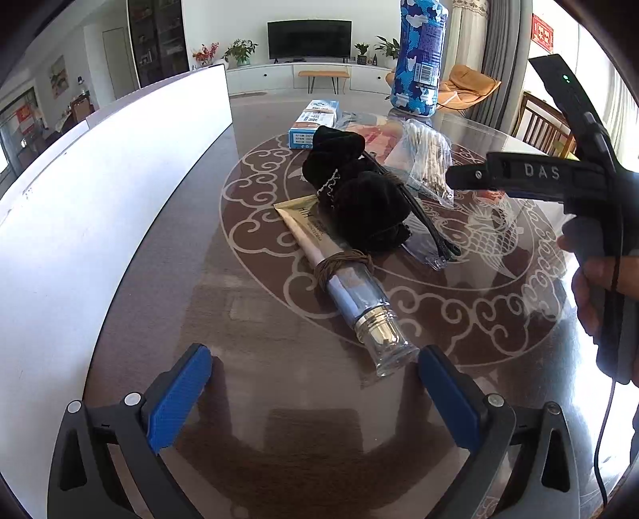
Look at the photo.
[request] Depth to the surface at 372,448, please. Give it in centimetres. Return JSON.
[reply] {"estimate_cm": 8.9}
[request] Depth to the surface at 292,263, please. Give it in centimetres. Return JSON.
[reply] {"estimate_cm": 15.1}
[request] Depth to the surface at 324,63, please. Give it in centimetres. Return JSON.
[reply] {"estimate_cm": 175.7}
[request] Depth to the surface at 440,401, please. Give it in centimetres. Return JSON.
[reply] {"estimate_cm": 8.0}
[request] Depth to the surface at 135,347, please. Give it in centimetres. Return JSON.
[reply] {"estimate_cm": 11.5}
